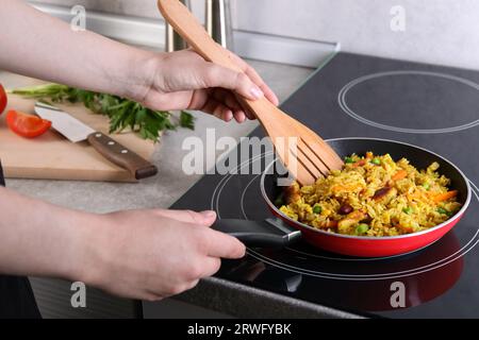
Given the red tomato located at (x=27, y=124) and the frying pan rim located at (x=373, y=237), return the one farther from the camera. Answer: The red tomato
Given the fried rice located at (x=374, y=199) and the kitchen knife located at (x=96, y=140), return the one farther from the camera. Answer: The kitchen knife
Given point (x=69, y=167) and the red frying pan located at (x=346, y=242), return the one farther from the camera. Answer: Point (x=69, y=167)
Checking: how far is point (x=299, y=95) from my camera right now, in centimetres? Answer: 167.1 centimetres
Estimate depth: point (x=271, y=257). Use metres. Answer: 1.278 metres
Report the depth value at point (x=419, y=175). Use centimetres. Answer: 134.3 centimetres
